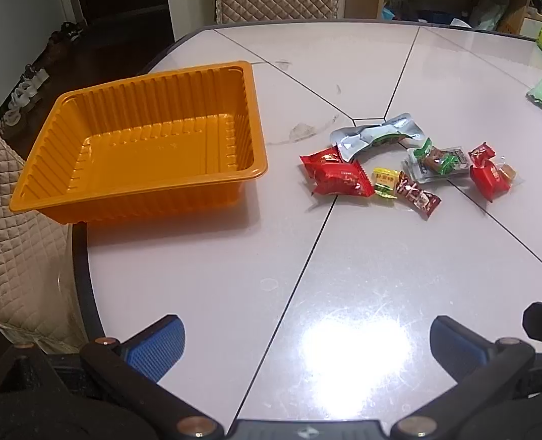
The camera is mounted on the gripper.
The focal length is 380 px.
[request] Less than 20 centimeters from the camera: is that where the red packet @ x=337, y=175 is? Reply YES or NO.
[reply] NO.
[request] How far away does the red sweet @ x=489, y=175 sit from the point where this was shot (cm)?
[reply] 37.4
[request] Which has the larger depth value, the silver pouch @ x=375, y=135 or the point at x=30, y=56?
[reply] point at x=30, y=56
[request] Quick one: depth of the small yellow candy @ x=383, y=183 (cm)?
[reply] 39.3
